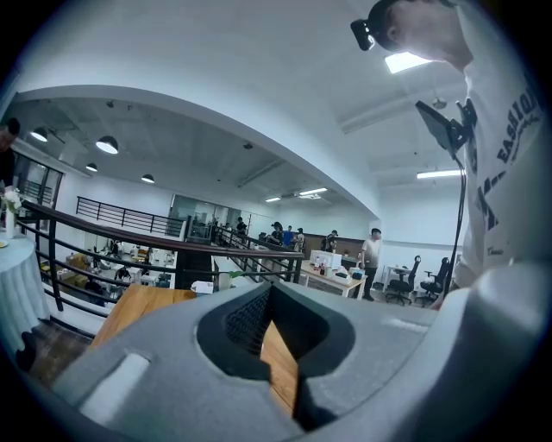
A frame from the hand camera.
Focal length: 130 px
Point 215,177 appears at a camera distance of 549 cm.
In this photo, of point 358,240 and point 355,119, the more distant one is point 358,240.
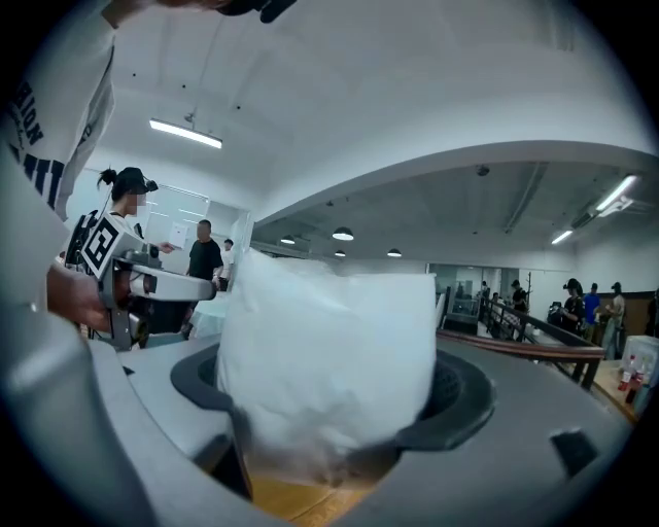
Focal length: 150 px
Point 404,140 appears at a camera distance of 101 cm.
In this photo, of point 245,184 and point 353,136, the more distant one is point 245,184.
